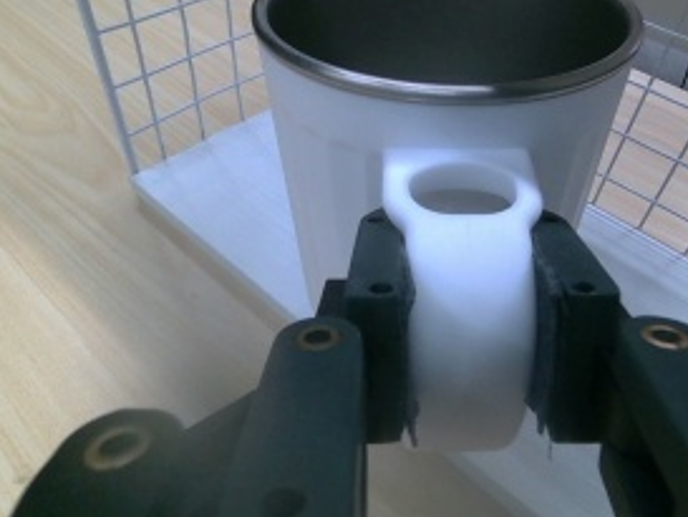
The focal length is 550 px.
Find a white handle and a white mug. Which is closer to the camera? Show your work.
White handle: at (472, 346), depth ≈ 7.8 cm
White mug: at (449, 51), depth ≈ 18.7 cm
Compare the depths: 7.8 < 18.7
Closer to the camera: white handle
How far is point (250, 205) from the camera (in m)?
0.26
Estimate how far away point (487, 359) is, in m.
0.08
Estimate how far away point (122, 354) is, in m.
0.22
